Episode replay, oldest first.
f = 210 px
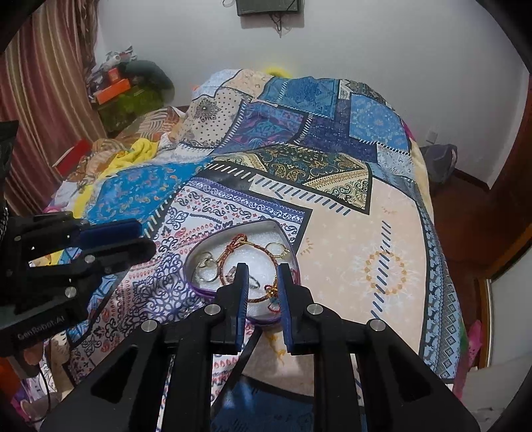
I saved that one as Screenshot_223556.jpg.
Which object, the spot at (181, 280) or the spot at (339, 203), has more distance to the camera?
spot at (339, 203)
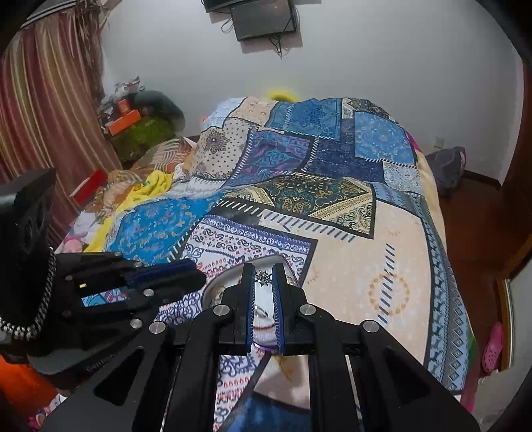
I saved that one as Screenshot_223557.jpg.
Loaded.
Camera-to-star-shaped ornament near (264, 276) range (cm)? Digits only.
21.5
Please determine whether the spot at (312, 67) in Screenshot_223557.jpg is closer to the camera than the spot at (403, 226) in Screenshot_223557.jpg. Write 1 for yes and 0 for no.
0
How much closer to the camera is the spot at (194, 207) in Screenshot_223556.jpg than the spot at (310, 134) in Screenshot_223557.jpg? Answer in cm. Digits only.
35.1
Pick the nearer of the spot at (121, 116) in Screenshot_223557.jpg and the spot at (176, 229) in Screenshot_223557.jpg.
spot at (176, 229) in Screenshot_223557.jpg
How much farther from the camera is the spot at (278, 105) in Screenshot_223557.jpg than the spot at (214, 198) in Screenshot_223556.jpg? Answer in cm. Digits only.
43.9
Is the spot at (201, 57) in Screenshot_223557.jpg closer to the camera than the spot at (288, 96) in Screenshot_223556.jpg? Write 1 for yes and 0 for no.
0
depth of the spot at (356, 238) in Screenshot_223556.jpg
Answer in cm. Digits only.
22.1
